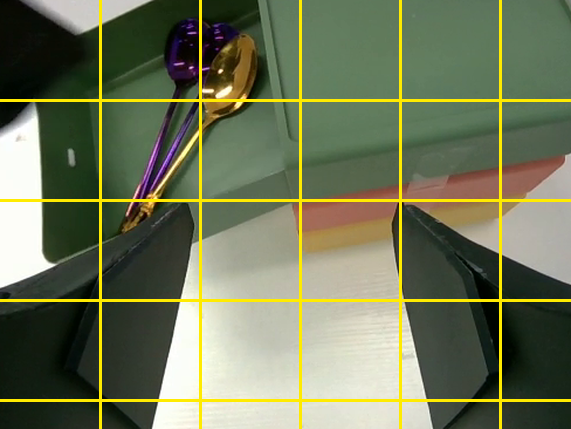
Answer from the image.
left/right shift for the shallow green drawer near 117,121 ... 147 mm left
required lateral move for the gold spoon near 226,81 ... Left
